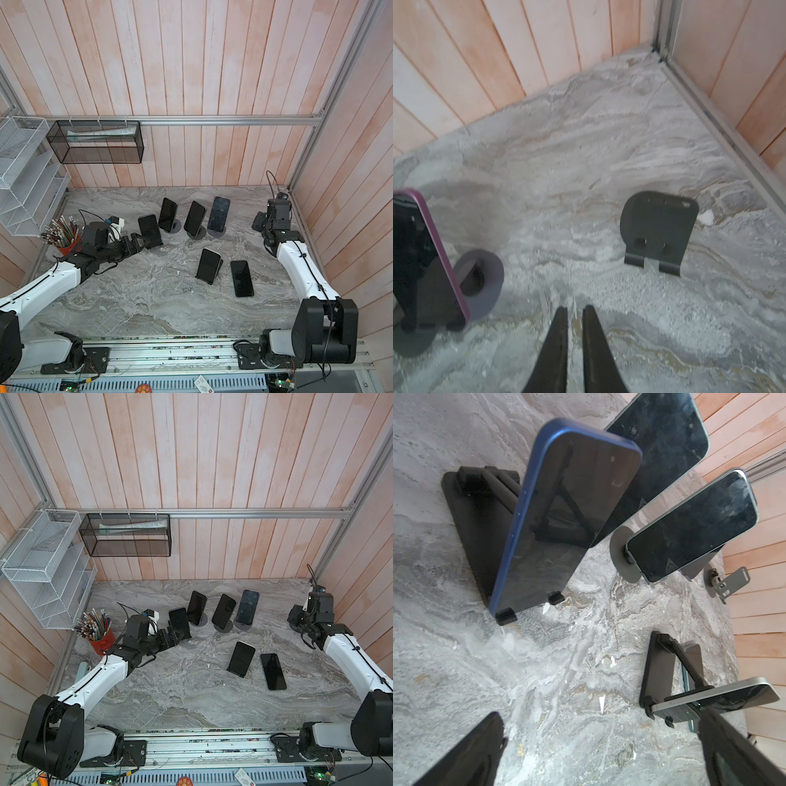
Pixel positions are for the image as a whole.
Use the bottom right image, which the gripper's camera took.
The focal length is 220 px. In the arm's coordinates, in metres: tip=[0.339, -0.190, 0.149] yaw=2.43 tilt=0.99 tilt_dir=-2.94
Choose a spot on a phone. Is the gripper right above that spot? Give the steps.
Phone: at (564, 518)
Going straight down, the gripper lands at: (491, 691)
Error right in the picture ≈ -0.007 m, after correcting for the viewing angle (in raw pixels, the point is right of the landing spot)
Error up in the picture ≈ 0.100 m
Picture right, in the arm's axes = (cos(yaw), sin(yaw)) = (cos(2.43), sin(2.43)) = (-0.757, 0.653)
Picture up, in the arm's axes = (-sin(yaw), cos(yaw)) = (-0.653, -0.757)
Move = error right × picture right + error up × picture up = -0.007 × (-0.757, 0.653) + 0.100 × (-0.653, -0.757) = (-0.060, -0.080) m
New position = tip + move = (0.339, -0.190) + (-0.060, -0.080) = (0.279, -0.270) m
Distance to move = √((-0.060)² + (-0.080)²) = 0.100 m
Lined up (within 0.02 m)? 0.100 ≥ 0.02, so no
